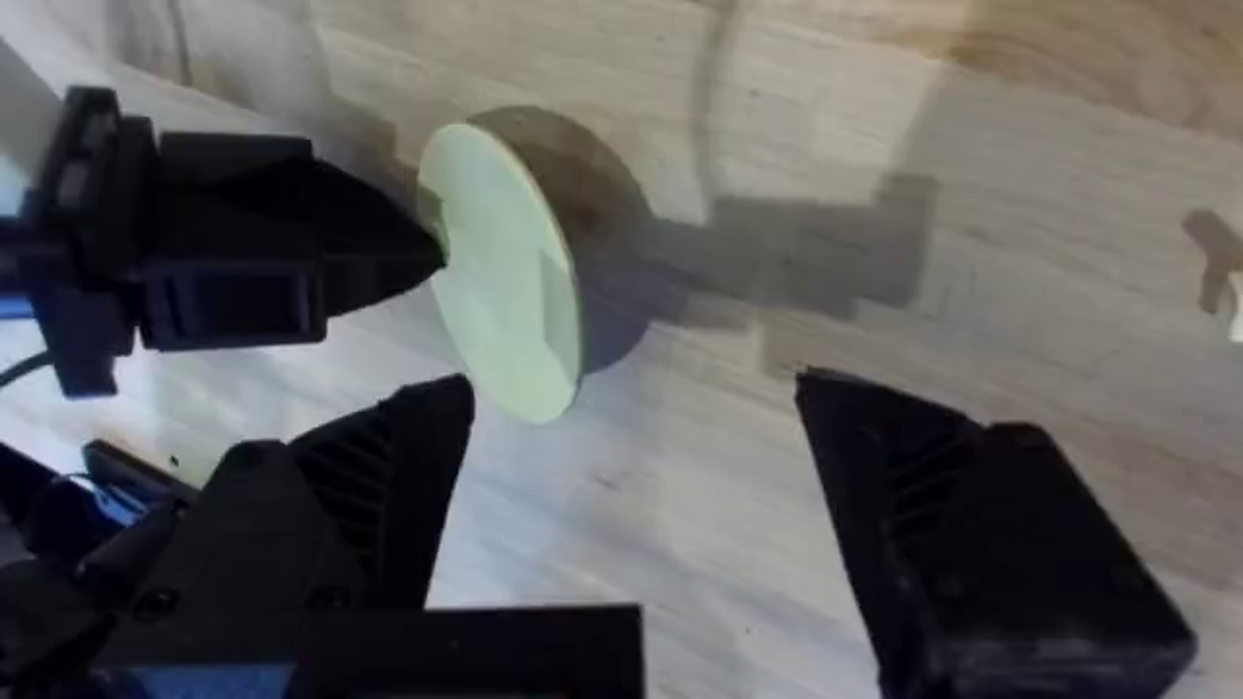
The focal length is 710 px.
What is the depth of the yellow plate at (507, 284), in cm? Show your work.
Real size: about 11.2 cm
Edge pixels: (452, 124), (550, 419)
Size in pixels = sqrt((550 - 452)^2 + (419 - 124)^2) = 311 px
Distance from the camera = focal length * real size / size in pixels = 710 * 11.2 / 311 = 25.6 cm
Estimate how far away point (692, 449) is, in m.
0.305
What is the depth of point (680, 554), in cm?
33.7
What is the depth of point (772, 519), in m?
0.306
